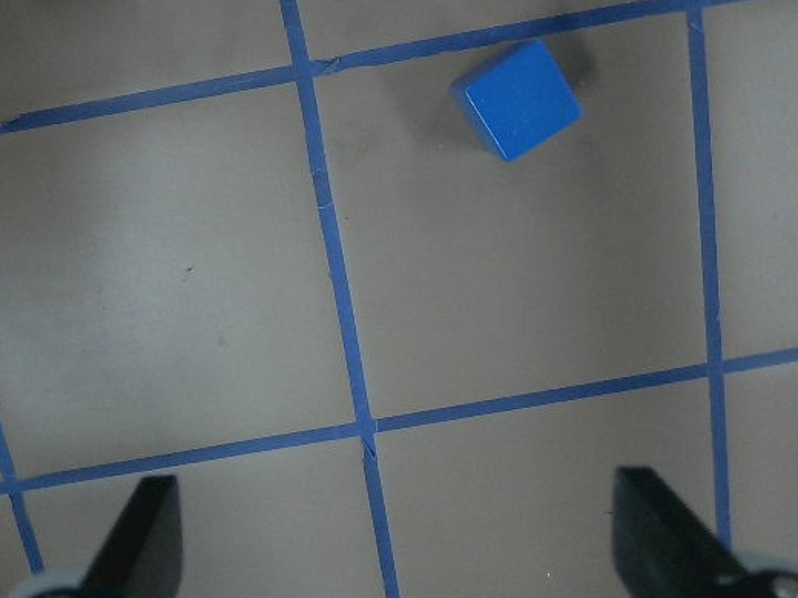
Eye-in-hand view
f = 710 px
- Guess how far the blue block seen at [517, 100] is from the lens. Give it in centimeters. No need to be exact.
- 39 cm
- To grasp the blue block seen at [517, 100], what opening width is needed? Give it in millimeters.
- 53 mm
